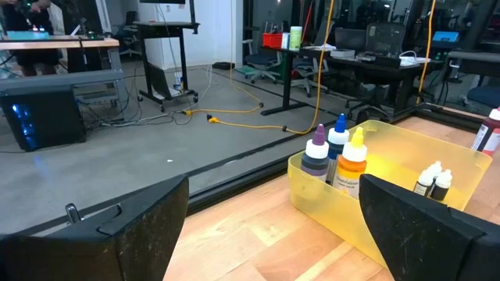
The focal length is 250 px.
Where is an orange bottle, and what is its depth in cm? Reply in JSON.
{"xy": [351, 164], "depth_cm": 30.2}
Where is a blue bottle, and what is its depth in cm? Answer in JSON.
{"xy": [337, 133], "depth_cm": 34.5}
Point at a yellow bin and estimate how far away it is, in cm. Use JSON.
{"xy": [403, 151], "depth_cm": 45.3}
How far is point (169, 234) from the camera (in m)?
0.088
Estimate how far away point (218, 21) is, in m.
4.196
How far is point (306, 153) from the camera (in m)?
0.322
